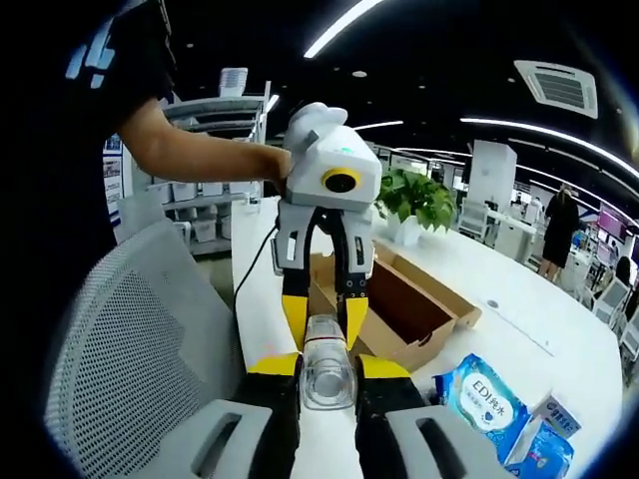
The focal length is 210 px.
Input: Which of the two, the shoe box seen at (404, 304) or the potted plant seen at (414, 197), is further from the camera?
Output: potted plant
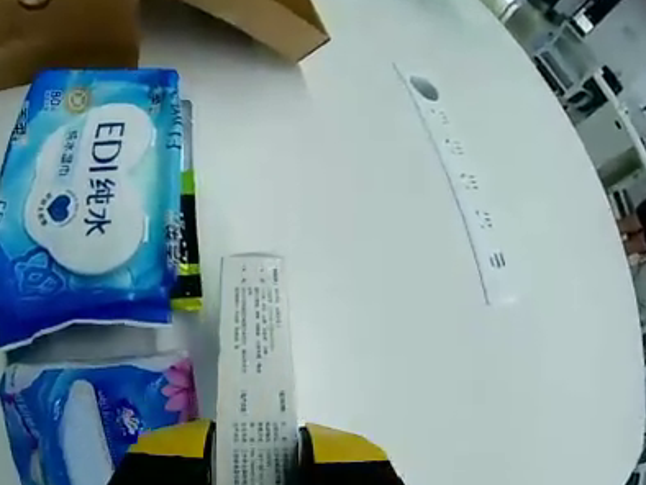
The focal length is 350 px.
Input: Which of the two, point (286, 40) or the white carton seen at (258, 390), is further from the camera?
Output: point (286, 40)
